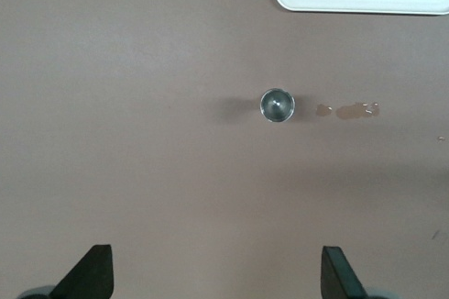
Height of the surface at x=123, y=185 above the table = 0.0 cm
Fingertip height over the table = 45.9 cm
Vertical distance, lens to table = 61.2 cm
